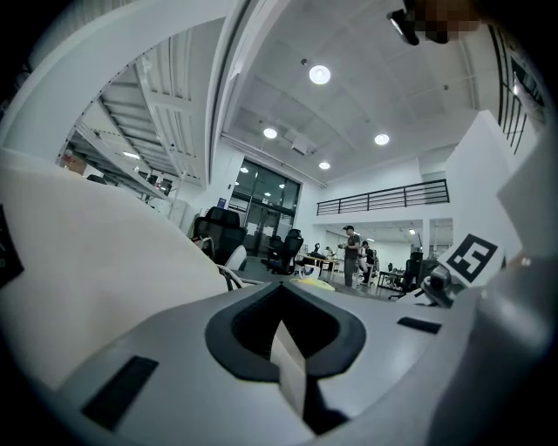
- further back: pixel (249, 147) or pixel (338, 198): pixel (338, 198)
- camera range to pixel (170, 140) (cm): 235
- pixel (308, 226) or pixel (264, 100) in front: pixel (264, 100)
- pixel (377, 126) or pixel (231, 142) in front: pixel (377, 126)
